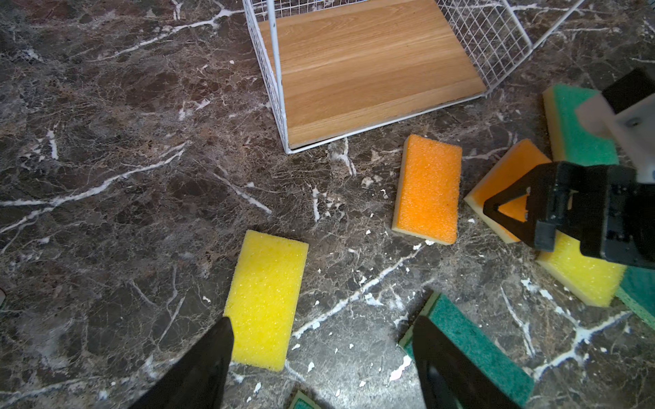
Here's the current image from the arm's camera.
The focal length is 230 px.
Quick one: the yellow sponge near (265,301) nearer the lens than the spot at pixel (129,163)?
Yep

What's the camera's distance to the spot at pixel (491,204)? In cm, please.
25.2 cm

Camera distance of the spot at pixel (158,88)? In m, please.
0.307 m

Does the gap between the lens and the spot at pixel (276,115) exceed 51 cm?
Nope

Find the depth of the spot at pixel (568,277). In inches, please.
10.2 in

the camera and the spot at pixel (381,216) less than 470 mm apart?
Yep

